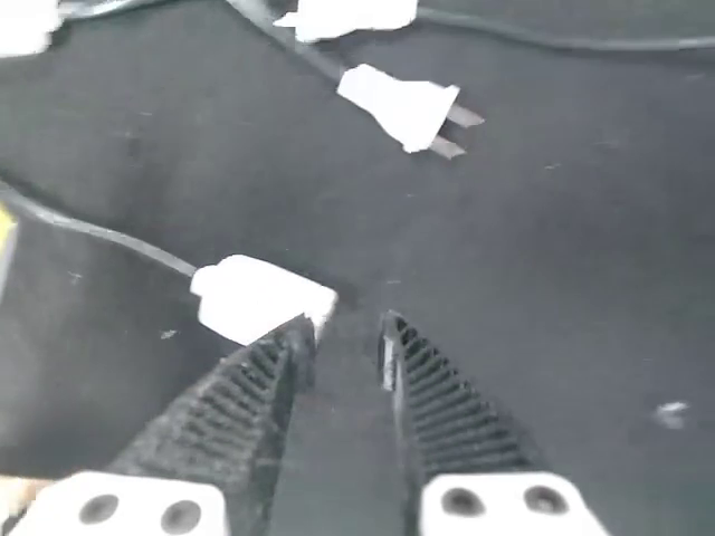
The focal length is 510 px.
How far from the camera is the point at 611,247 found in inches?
8.18

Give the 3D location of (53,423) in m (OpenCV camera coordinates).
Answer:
(-0.146, 0.080, 0.249)

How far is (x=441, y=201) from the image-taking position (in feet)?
0.68

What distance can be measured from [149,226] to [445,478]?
0.18 meters

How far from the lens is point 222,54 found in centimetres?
20.0

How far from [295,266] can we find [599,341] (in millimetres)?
134

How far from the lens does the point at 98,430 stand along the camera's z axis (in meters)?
0.25

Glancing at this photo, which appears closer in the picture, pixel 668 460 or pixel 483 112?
pixel 483 112

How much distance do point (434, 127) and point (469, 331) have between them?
0.09m

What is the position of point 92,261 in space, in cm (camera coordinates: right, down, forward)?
(-11.5, 0.1, 22.6)

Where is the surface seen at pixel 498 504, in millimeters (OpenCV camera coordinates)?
(21, 35, 73)

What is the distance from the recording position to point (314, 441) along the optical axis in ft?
0.79

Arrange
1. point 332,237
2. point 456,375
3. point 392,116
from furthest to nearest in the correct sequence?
point 332,237, point 392,116, point 456,375

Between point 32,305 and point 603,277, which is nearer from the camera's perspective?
point 603,277

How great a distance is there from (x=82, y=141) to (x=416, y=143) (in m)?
0.14

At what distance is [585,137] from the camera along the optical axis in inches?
7.79

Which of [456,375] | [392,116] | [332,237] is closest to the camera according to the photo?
[456,375]

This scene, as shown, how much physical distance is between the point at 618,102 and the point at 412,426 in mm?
163

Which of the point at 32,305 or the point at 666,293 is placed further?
the point at 32,305

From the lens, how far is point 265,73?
20.0 centimetres

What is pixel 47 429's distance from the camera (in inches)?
9.84

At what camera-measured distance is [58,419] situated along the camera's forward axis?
248 mm

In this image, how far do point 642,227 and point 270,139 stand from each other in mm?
154
